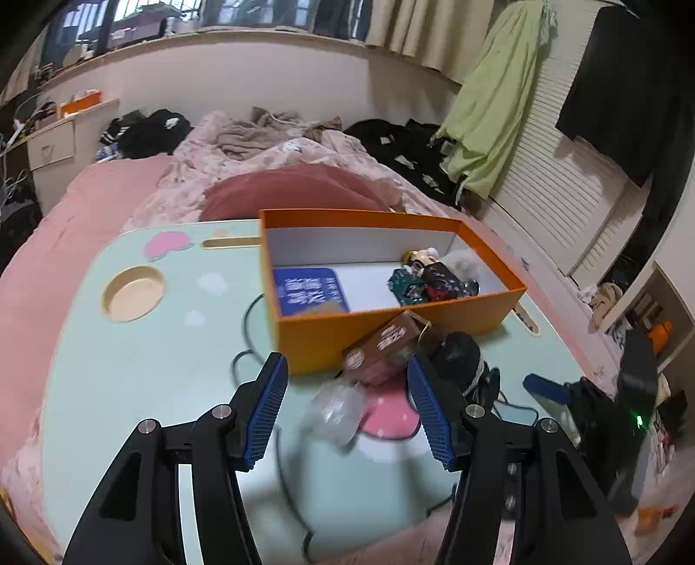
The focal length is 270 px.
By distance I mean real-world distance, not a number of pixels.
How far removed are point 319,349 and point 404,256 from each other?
0.594 ft

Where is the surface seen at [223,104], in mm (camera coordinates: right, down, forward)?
(-582, -891, 943)

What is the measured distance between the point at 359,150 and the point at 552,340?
1032 millimetres

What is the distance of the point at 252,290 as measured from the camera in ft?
0.779

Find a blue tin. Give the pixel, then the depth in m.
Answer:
(310, 289), 0.219 m

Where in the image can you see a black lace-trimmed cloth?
(460,360)

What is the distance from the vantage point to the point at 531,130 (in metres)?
0.750

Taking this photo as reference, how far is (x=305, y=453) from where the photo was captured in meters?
0.148

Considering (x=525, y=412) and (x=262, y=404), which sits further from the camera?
(x=525, y=412)

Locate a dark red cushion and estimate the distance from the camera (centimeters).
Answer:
(295,191), 35.9 centimeters

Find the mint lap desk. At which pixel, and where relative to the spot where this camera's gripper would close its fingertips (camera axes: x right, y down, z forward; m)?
(152, 373), offset (-0.143, 0.027, 0.023)

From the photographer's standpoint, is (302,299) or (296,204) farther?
(296,204)

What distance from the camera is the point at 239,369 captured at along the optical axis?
7.08 inches

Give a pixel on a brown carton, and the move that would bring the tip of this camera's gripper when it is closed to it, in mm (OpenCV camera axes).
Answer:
(382, 343), offset (23, -2, 33)

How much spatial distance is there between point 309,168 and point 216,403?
0.397 m

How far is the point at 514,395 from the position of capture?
0.211 m

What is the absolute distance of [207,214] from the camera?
340mm

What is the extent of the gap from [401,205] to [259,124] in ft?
2.468

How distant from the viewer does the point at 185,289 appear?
0.716 feet

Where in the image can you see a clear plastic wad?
[334, 406]

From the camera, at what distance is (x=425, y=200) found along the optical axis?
0.851m

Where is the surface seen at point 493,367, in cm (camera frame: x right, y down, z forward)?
(14.9, 7.6, 23.3)

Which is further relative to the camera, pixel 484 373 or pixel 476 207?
pixel 476 207
